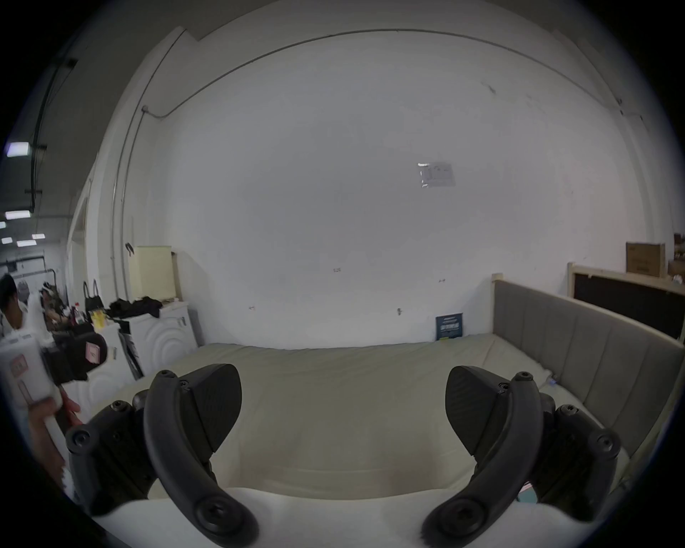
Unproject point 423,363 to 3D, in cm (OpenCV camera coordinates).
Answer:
(37.9, 41.6, 84.4)

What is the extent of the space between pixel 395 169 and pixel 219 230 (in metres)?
1.291

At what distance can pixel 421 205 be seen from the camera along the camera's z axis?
1.075 meters

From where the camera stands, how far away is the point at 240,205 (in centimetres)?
126.5

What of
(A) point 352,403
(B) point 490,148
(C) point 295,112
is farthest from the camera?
(C) point 295,112

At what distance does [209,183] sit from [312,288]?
120.5 cm

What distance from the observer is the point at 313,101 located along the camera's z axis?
3.610 ft

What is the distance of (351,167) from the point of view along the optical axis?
3.670ft

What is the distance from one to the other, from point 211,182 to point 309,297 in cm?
122.3

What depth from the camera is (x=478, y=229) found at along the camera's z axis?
102.7 cm

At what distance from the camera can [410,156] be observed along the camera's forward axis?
1051 mm

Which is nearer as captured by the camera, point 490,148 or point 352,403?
point 352,403

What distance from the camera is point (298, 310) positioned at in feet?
4.145

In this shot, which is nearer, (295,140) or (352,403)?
(352,403)

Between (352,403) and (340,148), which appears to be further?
(340,148)

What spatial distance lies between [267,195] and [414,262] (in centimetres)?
103.1

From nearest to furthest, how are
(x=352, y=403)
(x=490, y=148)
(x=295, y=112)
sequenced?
(x=352, y=403) → (x=490, y=148) → (x=295, y=112)

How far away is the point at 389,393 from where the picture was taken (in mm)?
670

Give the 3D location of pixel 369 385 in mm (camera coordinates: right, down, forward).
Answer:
(109, 455, 749)

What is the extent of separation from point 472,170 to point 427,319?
980 millimetres

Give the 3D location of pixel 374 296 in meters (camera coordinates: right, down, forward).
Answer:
(0.188, 0.131, 1.175)

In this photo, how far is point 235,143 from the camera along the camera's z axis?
1.227m

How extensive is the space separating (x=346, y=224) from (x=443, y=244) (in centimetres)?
58.1
